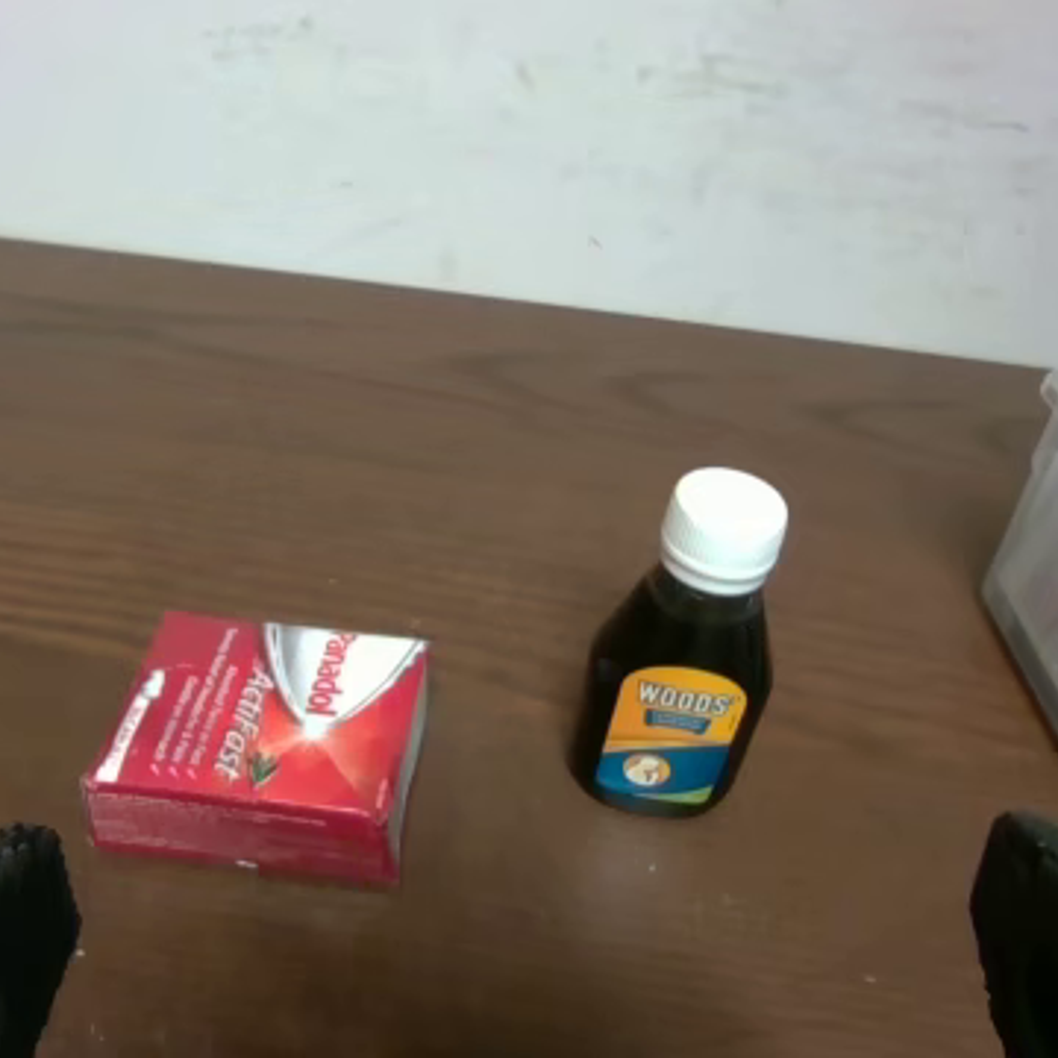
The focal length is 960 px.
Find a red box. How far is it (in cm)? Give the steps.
Location: (254, 765)
Opposite edges: (120, 726), (411, 763)
Span in pixels = √((411 − 120)² + (763 − 726)²) = 293 px
Actual span ≈ 8.3 cm
Depth = focal length × actual span ÷ span in pixels = 960 × 8.3 ÷ 293 = 27.2 cm
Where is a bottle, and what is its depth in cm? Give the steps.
Location: (680, 677)
Opposite edges: (605, 625), (769, 658)
Span in pixels = √((769 − 605)² + (658 − 625)²) = 167 px
Actual span ≈ 4.6 cm
Depth = focal length × actual span ÷ span in pixels = 960 × 4.6 ÷ 167 = 26.4 cm
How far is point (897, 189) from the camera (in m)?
0.549
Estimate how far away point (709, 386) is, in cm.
54.0
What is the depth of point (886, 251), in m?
0.572
